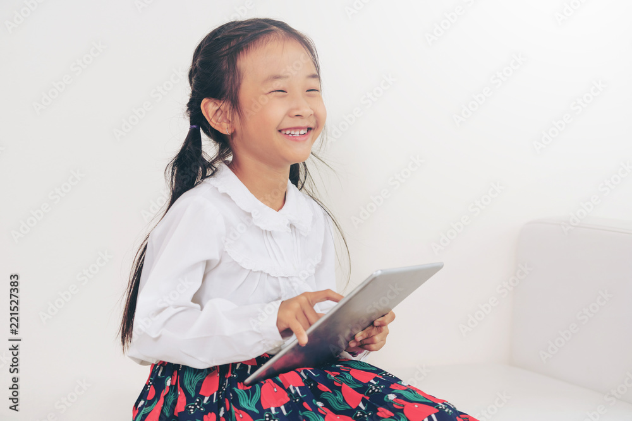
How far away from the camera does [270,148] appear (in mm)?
942

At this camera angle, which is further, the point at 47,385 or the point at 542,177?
the point at 542,177

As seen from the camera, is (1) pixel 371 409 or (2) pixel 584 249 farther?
(2) pixel 584 249

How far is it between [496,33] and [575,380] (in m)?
0.87

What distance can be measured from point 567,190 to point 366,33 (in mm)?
680

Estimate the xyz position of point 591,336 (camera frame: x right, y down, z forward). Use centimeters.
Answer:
(63, 29, 123)

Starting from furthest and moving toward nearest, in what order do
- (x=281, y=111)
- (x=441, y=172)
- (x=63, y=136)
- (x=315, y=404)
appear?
(x=441, y=172) → (x=63, y=136) → (x=281, y=111) → (x=315, y=404)

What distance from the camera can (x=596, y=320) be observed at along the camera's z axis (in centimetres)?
122

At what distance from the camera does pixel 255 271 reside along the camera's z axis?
35.9 inches

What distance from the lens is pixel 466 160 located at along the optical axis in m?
1.39

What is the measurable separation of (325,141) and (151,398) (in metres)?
0.71

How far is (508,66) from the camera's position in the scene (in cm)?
139

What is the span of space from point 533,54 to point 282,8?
669 mm

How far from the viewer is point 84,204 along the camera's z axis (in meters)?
1.19

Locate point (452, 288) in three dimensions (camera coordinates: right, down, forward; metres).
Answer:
(0.37, 0.21, 1.44)

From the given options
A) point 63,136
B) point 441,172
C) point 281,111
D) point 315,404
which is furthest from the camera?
point 441,172

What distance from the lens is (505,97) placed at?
4.59ft

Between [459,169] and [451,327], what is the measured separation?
0.43 m

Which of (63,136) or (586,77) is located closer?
(63,136)

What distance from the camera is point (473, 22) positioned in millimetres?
1363

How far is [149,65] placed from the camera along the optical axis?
1.19 m

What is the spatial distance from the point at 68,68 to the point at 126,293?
1.68 feet

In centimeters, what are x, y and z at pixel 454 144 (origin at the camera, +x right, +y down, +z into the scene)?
(36, -17, 138)
